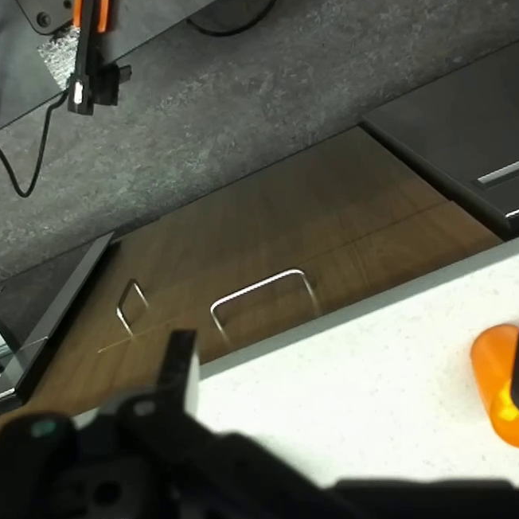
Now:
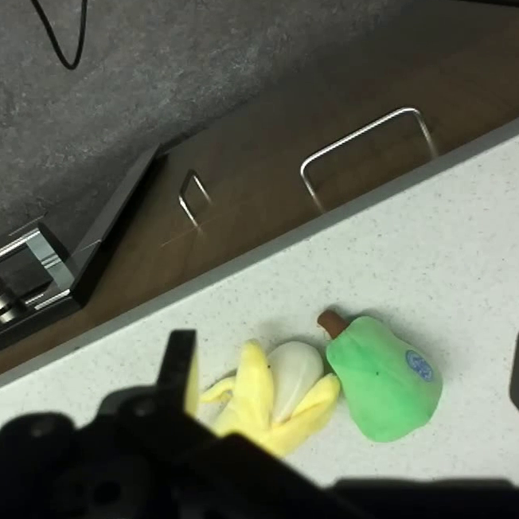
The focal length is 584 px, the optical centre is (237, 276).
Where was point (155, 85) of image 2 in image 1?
[115, 175]
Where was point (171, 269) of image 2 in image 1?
[101, 380]
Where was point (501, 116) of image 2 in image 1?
[359, 289]
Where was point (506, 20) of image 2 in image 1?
[396, 179]
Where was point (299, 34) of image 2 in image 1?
[246, 142]
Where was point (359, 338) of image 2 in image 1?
hidden
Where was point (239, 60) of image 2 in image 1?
[192, 159]
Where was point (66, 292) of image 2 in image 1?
[11, 390]
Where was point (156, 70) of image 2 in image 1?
[116, 162]
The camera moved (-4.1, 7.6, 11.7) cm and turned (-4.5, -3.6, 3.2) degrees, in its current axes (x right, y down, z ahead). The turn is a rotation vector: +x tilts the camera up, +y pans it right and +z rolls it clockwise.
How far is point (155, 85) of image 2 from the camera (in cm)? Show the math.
Same point in image 1: (115, 175)
Lens distortion: small
Without the rotation = (115, 175) rotated by (4.5, 3.6, -3.2) degrees = (144, 135)
Shift in y = 135 - 85 = 50 px
Pixels from centre = 135 - 276 = -141 px
Depth = (focal length * move down - pixels from centre * move ahead) / shift = (584 * 7.6 - (-141) * 11.7) / 50 = (4438.4 - (-1649.7)) / 50 = 6088.1 / 50 = 121.8 cm
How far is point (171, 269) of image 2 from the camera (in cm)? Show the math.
Same point in image 1: (101, 380)
Lens distortion: small
Without the rotation = (101, 380) rotated by (4.5, 3.6, -3.2) degrees = (145, 338)
Shift in y = 338 - 269 = 69 px
Pixels from centre = 338 - 276 = 62 px
Depth = (focal length * move down - pixels from centre * move ahead) / shift = (584 * 7.6 - 62 * 11.7) / 69 = (4438.4 - 725.4) / 69 = 3713 / 69 = 53.8 cm
